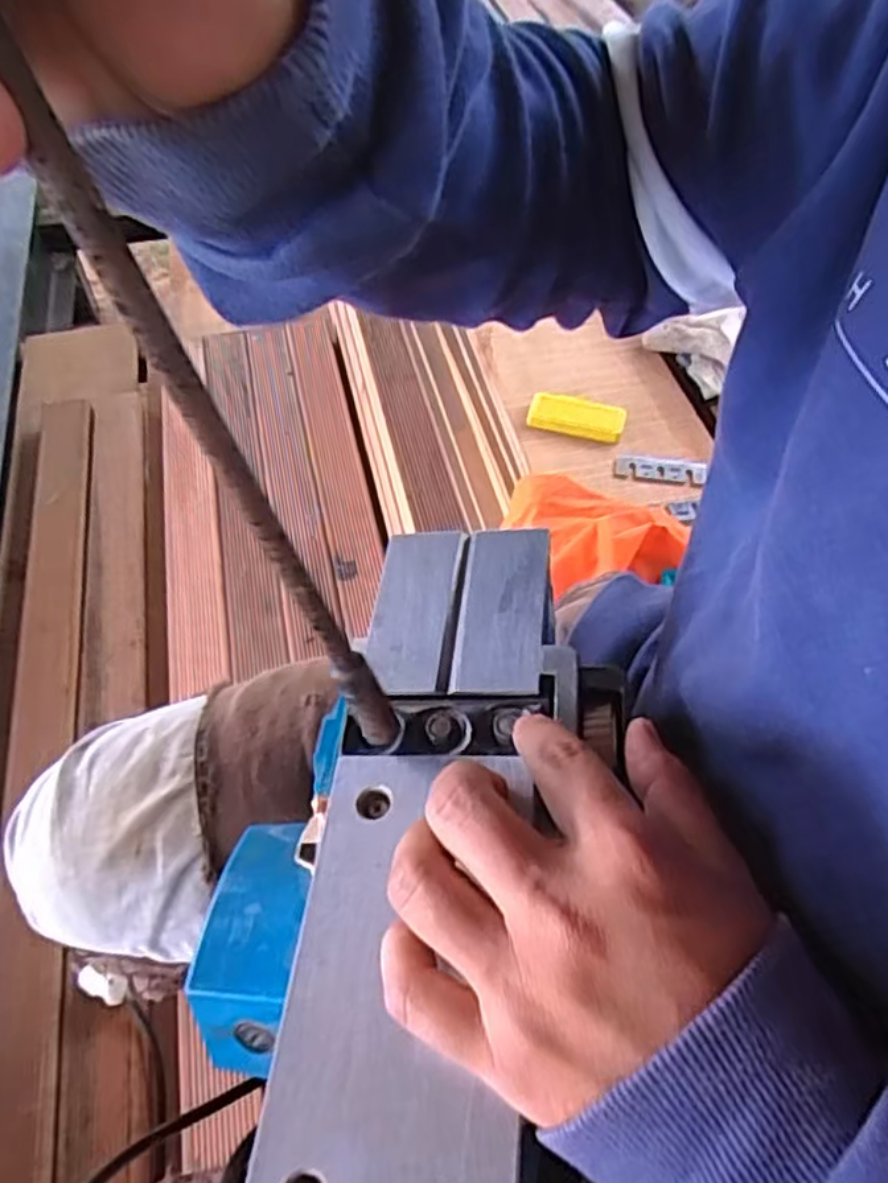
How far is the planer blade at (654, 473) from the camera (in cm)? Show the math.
Endpoints: (613, 467), (707, 474)
True span ≈ 8.7 cm
Span in the image = √((707 − 613)² + (474 − 467)²) = 94 px
Focal length ≈ 810 px
Depth = focal length × true span / span in the image = 810 × 8.7 / 94 = 75.0 cm
